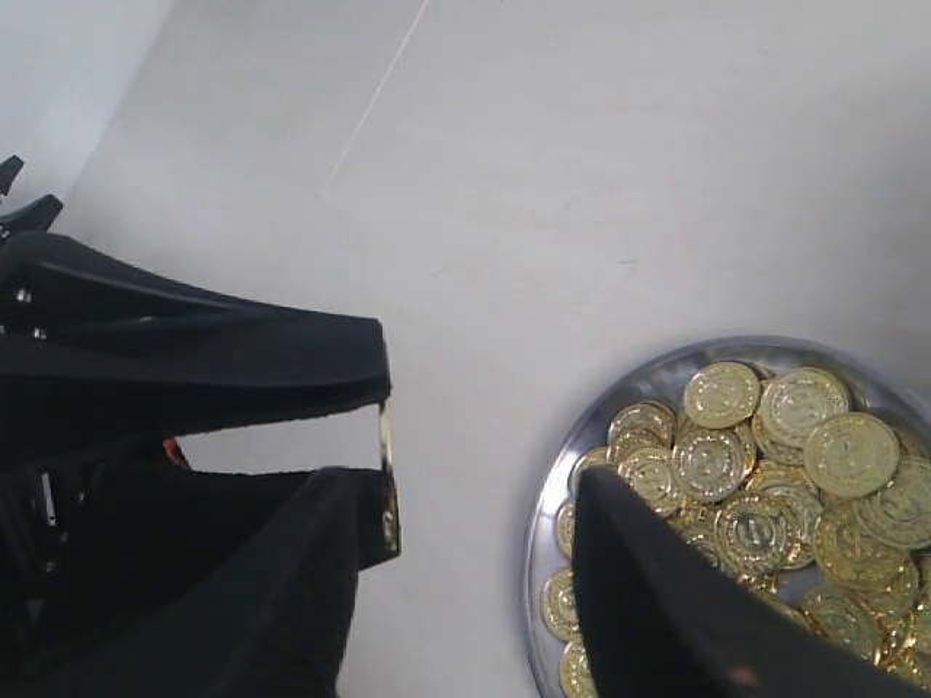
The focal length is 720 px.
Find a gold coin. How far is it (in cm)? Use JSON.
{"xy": [851, 451], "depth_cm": 28.2}
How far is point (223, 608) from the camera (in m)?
0.075
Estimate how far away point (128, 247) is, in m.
1.246
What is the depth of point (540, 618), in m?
0.359
